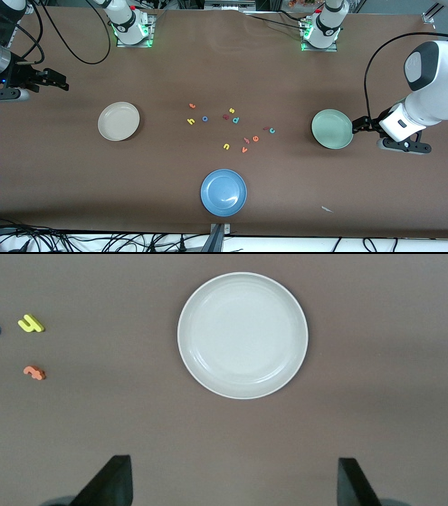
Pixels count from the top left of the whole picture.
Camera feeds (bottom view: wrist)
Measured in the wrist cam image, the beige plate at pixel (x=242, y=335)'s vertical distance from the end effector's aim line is 1.7 cm up.
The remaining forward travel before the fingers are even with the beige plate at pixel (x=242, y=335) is 39.6 cm.
